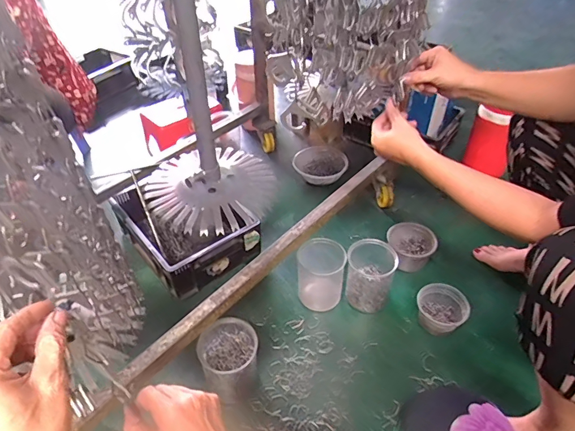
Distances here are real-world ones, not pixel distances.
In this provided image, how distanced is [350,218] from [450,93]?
454 millimetres

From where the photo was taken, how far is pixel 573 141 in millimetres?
664

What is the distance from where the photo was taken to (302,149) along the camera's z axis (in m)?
1.330

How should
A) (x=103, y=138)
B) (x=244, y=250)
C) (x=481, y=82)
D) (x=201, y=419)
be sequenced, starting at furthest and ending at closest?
1. (x=103, y=138)
2. (x=244, y=250)
3. (x=481, y=82)
4. (x=201, y=419)

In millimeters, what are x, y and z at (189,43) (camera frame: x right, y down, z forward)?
(-116, -203, 481)

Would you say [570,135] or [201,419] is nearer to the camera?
[201,419]

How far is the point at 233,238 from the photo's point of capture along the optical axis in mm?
954

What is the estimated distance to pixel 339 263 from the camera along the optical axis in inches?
34.76

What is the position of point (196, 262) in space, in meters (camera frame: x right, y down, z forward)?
(-0.203, 0.105, 0.908)

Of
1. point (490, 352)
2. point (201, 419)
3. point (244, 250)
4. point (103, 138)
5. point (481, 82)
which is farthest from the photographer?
point (103, 138)

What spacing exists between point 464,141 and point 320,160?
0.467 meters

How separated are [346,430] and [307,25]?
0.675m

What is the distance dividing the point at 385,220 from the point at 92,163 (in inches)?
42.10

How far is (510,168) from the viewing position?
2.559 ft

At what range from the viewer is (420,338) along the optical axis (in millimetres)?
864

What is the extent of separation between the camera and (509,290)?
0.909 meters

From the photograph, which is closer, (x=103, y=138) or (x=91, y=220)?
(x=91, y=220)

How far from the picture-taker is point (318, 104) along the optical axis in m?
0.648

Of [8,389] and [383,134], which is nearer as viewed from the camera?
[8,389]

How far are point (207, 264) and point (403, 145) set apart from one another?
1.699 ft

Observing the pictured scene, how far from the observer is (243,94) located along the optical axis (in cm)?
133.4

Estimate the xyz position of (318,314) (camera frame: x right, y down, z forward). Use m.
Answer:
(0.069, 0.223, 0.918)

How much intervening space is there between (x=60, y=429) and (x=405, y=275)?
872mm
